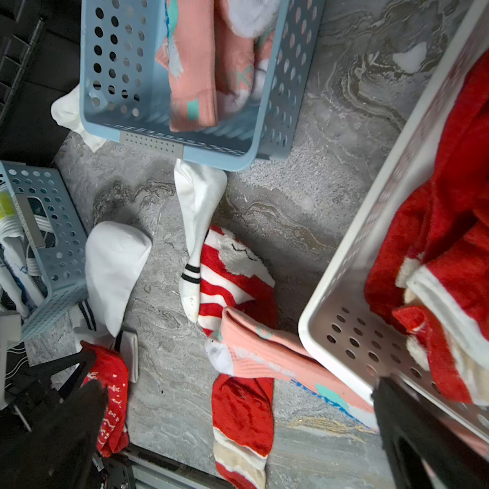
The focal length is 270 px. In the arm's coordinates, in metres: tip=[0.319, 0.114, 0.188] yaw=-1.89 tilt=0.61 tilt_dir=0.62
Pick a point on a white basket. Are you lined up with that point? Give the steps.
White basket: at (348, 337)
Spot straight below the gripper: (316, 306)
Error right in the image: about 0.017 m
Error up in the image: about -0.028 m
Image right, in the arm's axes = (cos(yaw), sin(yaw)) = (cos(-1.89), sin(-1.89)) = (-0.314, -0.949)
Image up, in the arm's axes = (-sin(yaw), cos(yaw)) = (0.949, -0.314)
Move = error right * image right + error up * image up = 0.017 * (-0.314, -0.949) + (-0.028) * (0.949, -0.314) = (-0.032, -0.007) m
New position = tip + move = (0.319, 0.114) + (-0.032, -0.007) = (0.287, 0.107) m
Distance to move = sqrt((-0.032)^2 + (-0.007)^2) = 0.033 m
Lined up (within 0.02 m)? 0.033 >= 0.02, so no
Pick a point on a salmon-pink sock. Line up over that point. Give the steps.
Salmon-pink sock: at (250, 350)
Spot straight below the gripper: (316, 306)
Error right in the image: about -0.055 m
Error up in the image: about -0.049 m
Image right, in the arm's axes = (cos(yaw), sin(yaw)) = (cos(-1.89), sin(-1.89)) = (-0.314, -0.949)
Image up, in the arm's axes = (-sin(yaw), cos(yaw)) = (0.949, -0.314)
Move = error right * image right + error up * image up = -0.055 * (-0.314, -0.949) + (-0.049) * (0.949, -0.314) = (-0.029, 0.068) m
New position = tip + move = (0.319, 0.114) + (-0.029, 0.068) = (0.290, 0.182) m
Distance to move = sqrt((-0.029)^2 + 0.068^2) = 0.074 m
Lined up to begin with (within 0.02 m)? 0.074 >= 0.02, so no
